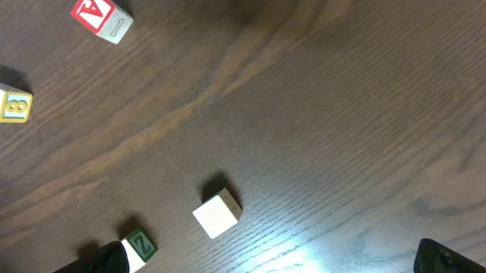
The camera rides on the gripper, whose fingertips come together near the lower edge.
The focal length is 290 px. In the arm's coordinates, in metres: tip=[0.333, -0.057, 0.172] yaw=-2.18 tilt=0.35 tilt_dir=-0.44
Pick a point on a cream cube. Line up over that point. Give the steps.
Cream cube: at (7, 102)
Spot straight below the gripper: (278, 180)
Offset right in the image ≈ -0.247 m
Offset up in the image ≈ 0.071 m
Image right, in the arm's axes = (cos(yaw), sin(yaw)) = (cos(-2.18), sin(-2.18)) = (-0.572, -0.820)
Image up, in the arm's axes = (-sin(yaw), cos(yaw)) = (0.820, -0.572)
Move = offset right · image right + offset up · image up = -0.247 · (-0.572, -0.820) + 0.071 · (0.820, -0.572) = (0.200, 0.162) m
Goal = tip + move = (0.333, -0.057) + (0.200, 0.162) = (0.533, 0.105) m
Distance to move = √(0.200² + 0.162²) = 0.257 m
Lined up before moving (within 0.02 m)? 0.257 ≥ 0.02, so no
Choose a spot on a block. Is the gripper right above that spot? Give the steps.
Block: at (218, 213)
Spot straight below the gripper: (278, 180)
Offset right in the image ≈ -0.053 m
Offset up in the image ≈ -0.026 m
Image right, in the arm's axes = (cos(yaw), sin(yaw)) = (cos(-2.18), sin(-2.18)) = (-0.572, -0.820)
Image up, in the arm's axes = (-sin(yaw), cos(yaw)) = (0.820, -0.572)
Move = offset right · image right + offset up · image up = -0.053 · (-0.572, -0.820) + (-0.026) · (0.820, -0.572) = (0.009, 0.058) m
Goal = tip + move = (0.333, -0.057) + (0.009, 0.058) = (0.342, 0.001) m
Distance to move = √(0.009² + 0.058²) = 0.059 m
Lined up (within 0.02 m)? 0.059 ≥ 0.02, so no
